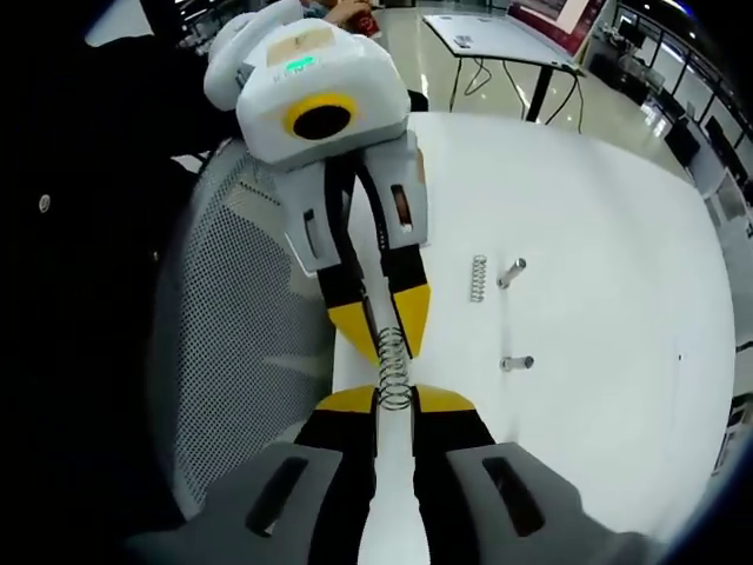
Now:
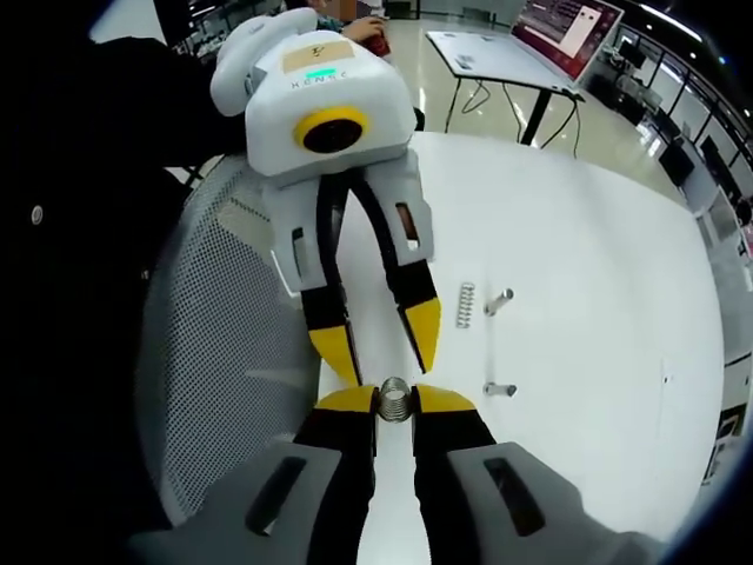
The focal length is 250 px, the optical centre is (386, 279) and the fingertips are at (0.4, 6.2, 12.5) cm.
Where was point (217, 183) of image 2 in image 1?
[224, 169]
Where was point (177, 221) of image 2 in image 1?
[186, 207]
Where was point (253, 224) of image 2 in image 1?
[264, 207]
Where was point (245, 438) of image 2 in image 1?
[261, 425]
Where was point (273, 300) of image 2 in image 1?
[289, 281]
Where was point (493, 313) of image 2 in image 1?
[507, 285]
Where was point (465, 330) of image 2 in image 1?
[479, 304]
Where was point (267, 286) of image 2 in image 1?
[282, 268]
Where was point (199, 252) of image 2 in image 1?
[210, 235]
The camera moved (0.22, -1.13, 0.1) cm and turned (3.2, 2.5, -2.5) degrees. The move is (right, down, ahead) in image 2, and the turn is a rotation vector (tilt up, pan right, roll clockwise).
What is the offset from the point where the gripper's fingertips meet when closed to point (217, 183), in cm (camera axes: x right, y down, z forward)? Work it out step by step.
Match in image 1: (224, 169)
Lens distortion: too large to triangulate
Estimated depth ≈ 18.1 cm
Right of the camera ≈ -15.8 cm
Down from the camera ≈ -9.0 cm
Offset = (right, down, depth) − fingertips = (-15.8, -9.0, 18.1) − (0.4, 6.2, 12.5) = (-16.2, -15.2, 5.6) cm
Between the fingers? no
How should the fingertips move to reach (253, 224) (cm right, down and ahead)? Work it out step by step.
Match in image 1: (264, 207)
Lens distortion: too large to triangulate
Estimated depth ≈ 23.8 cm
Right of the camera ≈ -14.3 cm
Down from the camera ≈ -5.9 cm
Offset = (right, down, depth) − fingertips = (-14.3, -5.9, 23.8) − (0.4, 6.2, 12.5) = (-14.7, -12.1, 11.3) cm
Between the fingers? no
